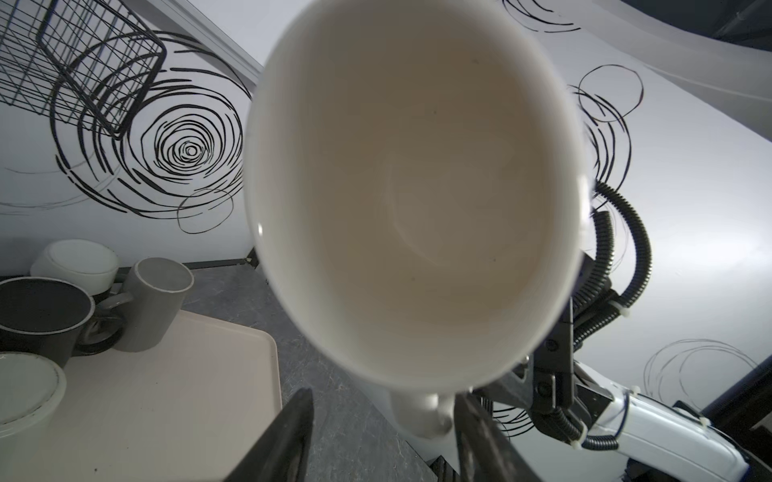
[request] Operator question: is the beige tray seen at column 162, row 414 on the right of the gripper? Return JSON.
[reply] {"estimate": false}
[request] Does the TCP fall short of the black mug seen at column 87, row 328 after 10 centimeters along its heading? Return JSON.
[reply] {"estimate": true}
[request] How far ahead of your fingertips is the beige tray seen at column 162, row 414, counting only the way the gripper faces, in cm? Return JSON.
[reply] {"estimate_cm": 17.4}
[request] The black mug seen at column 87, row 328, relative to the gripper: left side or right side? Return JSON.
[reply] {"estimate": "left"}
